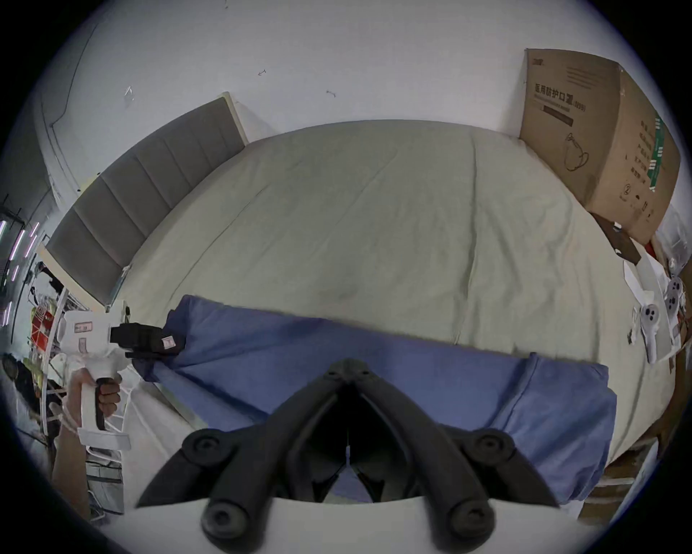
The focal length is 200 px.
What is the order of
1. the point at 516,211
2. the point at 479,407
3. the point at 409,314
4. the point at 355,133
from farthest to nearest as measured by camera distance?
the point at 355,133 > the point at 516,211 > the point at 409,314 > the point at 479,407

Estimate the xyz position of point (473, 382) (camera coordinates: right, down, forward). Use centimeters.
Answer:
(12.3, 10.2, 15.6)

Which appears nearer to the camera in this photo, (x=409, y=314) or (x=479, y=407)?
(x=479, y=407)

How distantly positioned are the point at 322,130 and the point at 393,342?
0.94 m

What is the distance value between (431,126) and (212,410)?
1037 mm

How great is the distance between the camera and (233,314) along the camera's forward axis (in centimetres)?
25.7

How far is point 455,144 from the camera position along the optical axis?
1.646 ft

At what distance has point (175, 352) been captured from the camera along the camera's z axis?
0.745 feet

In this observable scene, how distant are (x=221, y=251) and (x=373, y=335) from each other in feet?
1.08

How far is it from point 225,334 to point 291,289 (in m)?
0.11

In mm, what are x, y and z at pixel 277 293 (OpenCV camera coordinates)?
(-94, 21, 273)

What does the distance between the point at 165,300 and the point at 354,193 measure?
0.45m

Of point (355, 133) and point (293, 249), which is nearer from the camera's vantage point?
point (293, 249)

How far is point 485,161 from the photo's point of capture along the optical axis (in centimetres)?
42.0

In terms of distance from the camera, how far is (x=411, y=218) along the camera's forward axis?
0.31 metres

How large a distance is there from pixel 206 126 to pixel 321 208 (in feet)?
3.12

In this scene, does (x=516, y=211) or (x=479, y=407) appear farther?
(x=516, y=211)

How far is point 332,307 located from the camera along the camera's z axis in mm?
246

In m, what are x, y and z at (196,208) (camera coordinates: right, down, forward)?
(-0.493, -0.229, 0.536)

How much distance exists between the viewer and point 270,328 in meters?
0.23

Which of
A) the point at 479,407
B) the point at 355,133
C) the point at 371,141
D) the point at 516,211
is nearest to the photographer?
the point at 479,407

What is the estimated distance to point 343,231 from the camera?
1.056ft

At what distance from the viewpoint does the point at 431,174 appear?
39.2 cm
